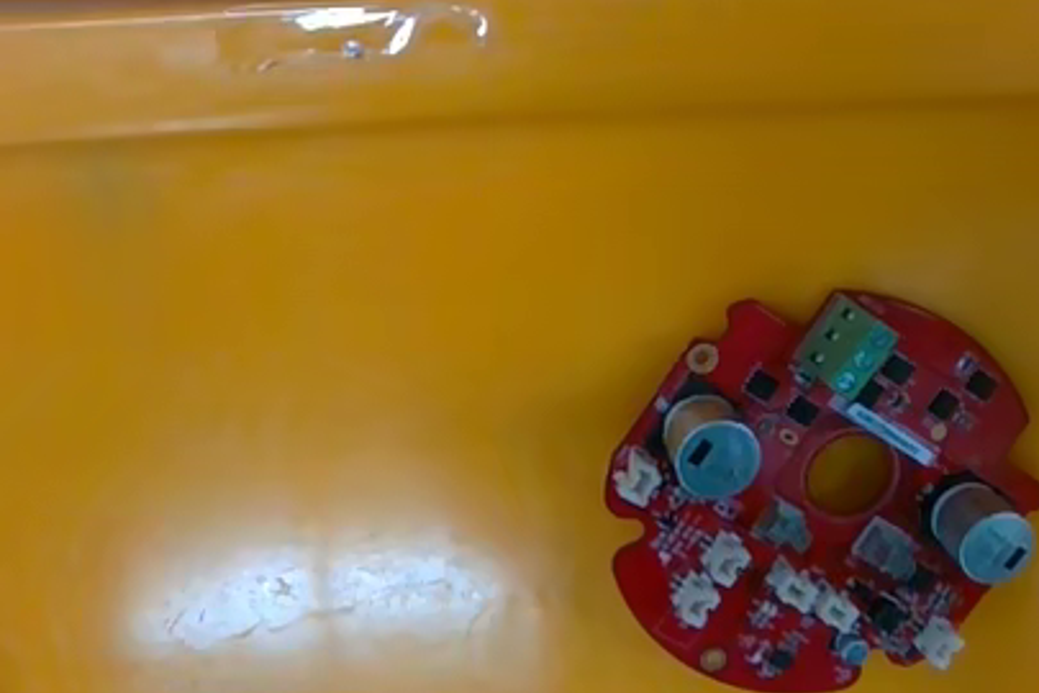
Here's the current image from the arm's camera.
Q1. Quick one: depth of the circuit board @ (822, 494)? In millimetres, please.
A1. around 212 millimetres

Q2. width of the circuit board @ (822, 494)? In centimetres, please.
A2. around 8.7 centimetres

